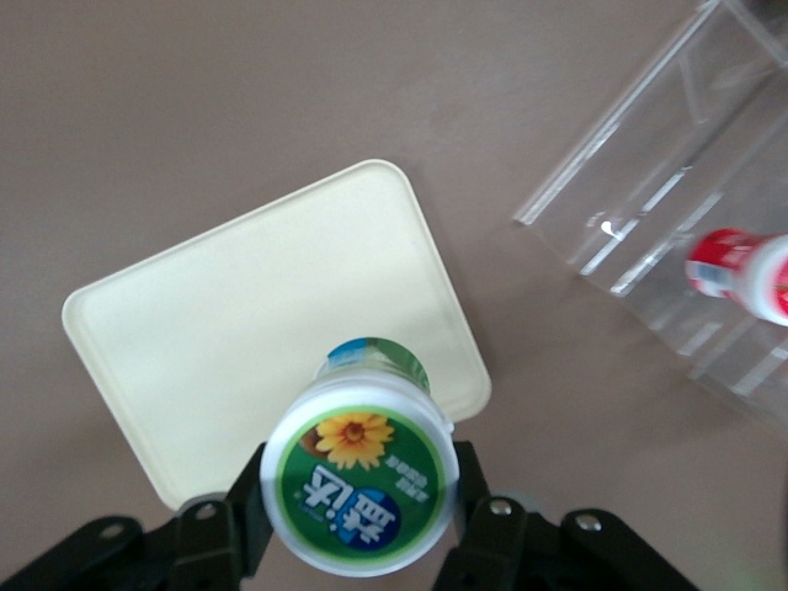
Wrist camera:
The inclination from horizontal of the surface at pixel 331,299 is 0°.
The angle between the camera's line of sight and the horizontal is 78°.
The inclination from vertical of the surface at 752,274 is 4°.
